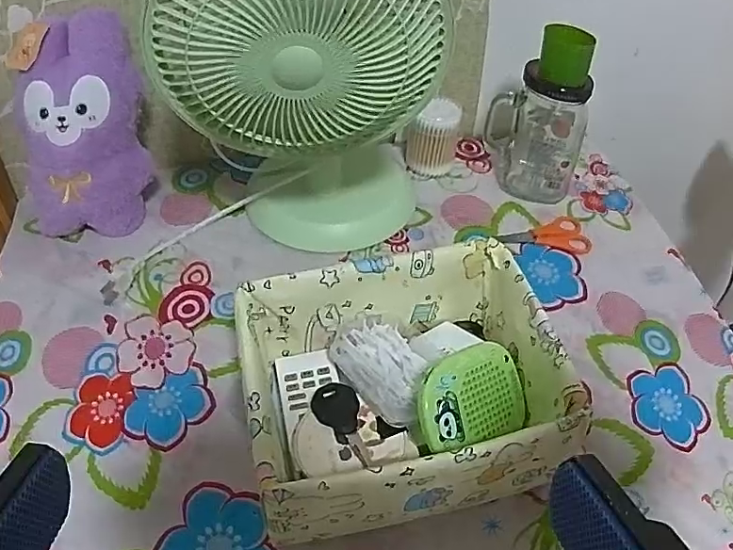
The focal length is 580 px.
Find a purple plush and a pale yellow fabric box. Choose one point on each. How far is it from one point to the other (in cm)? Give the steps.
Purple plush: at (82, 87), depth ≈ 49.0 cm
Pale yellow fabric box: at (291, 312), depth ≈ 40.2 cm
Offset in the image plane ≈ 28.4 cm
Depth offset = 49.0 − 40.2 = 8.8 cm
Straight-line distance = √(offset in the image plane² + depth offset²) = √(28.4² + 8.8²) = 29.7 cm
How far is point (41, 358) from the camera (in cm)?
46.9
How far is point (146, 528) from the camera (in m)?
0.365
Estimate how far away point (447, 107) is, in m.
0.587
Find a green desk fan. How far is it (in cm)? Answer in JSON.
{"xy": [297, 19], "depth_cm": 33.7}
